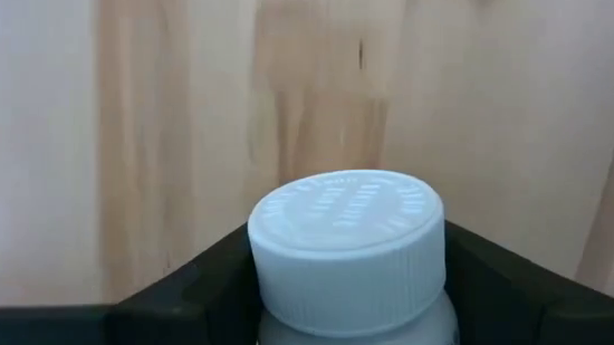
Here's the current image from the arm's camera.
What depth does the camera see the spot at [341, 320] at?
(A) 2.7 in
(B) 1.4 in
A

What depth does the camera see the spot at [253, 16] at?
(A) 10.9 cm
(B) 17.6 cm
A

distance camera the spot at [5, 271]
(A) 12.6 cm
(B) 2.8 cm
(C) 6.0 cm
A

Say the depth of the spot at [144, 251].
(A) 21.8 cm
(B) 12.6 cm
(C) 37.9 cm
B

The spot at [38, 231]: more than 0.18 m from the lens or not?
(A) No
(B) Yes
A

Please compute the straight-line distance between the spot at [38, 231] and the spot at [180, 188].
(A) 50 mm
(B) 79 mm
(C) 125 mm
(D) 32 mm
A

